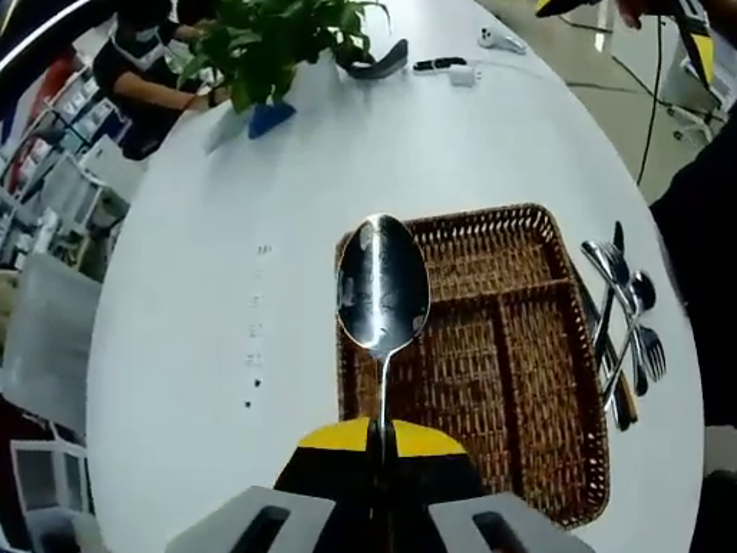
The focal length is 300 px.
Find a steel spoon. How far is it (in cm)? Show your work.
Position in the image: (383, 290)
Opposite edges: (341, 325), (423, 325)
Size in pixels = 423 - 341 = 82 px
Physical size: about 3.7 cm
Distance from the camera = focal length * physical size / size in pixels = 300 * 3.7 / 82 = 13.5 cm
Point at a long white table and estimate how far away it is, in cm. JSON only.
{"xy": [210, 290], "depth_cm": 44.4}
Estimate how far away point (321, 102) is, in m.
0.578
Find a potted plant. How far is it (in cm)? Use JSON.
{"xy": [278, 33], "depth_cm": 35.7}
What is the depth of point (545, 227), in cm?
31.8
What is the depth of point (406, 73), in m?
0.569
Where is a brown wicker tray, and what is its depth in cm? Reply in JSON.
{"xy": [511, 360], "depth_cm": 29.4}
